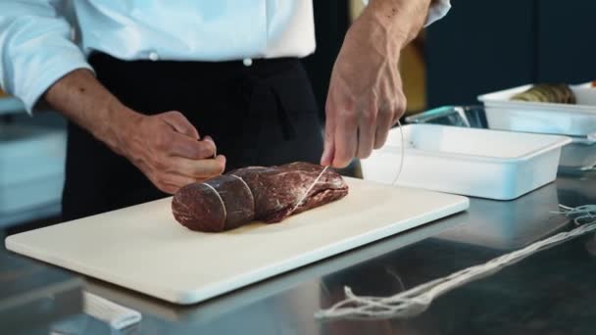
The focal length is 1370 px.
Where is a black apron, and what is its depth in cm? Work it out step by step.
Location: (216, 111)
Edge pixels: (67, 158), (312, 91)
Size in the image = √((312 - 67)² + (158 - 91)²) = 254 px
Actual size ≈ 40.9 cm
Depth = focal length · actual size / size in the image = 1370 · 40.9 / 254 = 220.6 cm
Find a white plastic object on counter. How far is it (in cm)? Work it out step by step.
Location: (467, 160)
Edge pixels: (363, 160), (557, 162)
Size in the image = √((557 - 363)² + (162 - 160)²) = 194 px
Actual size ≈ 28.4 cm
Depth = focal length · actual size / size in the image = 1370 · 28.4 / 194 = 200.6 cm
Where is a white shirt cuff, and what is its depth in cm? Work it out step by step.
Location: (48, 78)
Edge pixels: (21, 99), (81, 57)
Size in the image = √((81 - 21)² + (99 - 57)²) = 73 px
Actual size ≈ 11.4 cm
Depth = focal length · actual size / size in the image = 1370 · 11.4 / 73 = 213.9 cm
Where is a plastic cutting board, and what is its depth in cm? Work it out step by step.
Location: (229, 253)
Edge pixels: (10, 249), (465, 206)
Size in the image = √((465 - 10)² + (249 - 206)²) = 457 px
Actual size ≈ 58.5 cm
Depth = focal length · actual size / size in the image = 1370 · 58.5 / 457 = 175.4 cm
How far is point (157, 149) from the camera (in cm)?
195.9
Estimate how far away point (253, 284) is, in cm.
163.4
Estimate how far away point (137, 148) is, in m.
2.004
